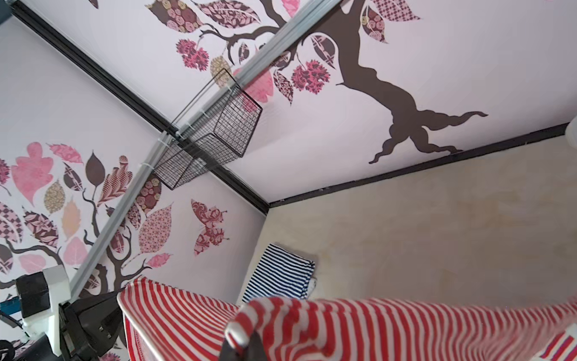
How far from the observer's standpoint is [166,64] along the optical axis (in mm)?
710

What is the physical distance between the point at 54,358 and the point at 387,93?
0.70 meters

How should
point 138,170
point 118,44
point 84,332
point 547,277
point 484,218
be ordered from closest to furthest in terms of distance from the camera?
point 84,332
point 547,277
point 484,218
point 118,44
point 138,170

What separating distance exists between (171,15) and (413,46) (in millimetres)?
494

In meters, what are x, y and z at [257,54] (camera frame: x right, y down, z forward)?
(-0.068, -0.243, 0.592)

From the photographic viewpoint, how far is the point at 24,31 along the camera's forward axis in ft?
2.19

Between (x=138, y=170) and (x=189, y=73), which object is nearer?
(x=189, y=73)

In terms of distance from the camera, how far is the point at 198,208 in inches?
36.71

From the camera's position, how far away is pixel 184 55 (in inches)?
26.78

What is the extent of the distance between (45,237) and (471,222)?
0.92 meters

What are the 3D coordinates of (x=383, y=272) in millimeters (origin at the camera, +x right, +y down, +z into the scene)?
(186, 177, 624)

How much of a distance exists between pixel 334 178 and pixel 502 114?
40.6 centimetres

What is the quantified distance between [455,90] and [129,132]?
828 mm

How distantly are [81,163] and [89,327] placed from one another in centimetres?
54.7

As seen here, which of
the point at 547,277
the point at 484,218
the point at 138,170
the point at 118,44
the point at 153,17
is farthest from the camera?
the point at 138,170

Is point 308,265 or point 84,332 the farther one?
point 308,265

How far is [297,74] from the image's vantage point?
663mm

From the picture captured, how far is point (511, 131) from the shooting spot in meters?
0.64

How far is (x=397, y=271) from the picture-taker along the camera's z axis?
60.5 cm

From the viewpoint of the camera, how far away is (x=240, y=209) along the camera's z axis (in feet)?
3.44

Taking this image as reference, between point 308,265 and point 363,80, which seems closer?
point 363,80

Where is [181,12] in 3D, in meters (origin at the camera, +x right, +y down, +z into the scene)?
(-0.235, -0.341, 0.595)

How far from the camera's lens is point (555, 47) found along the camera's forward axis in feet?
1.71
